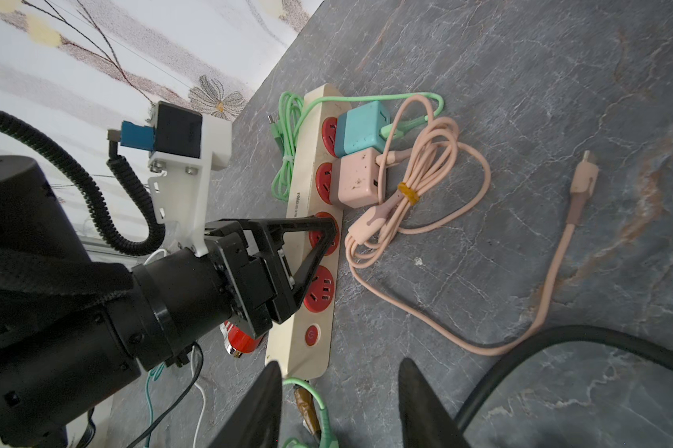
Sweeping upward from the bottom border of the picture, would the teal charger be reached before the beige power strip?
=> no
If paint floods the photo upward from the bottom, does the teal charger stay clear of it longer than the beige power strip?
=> yes
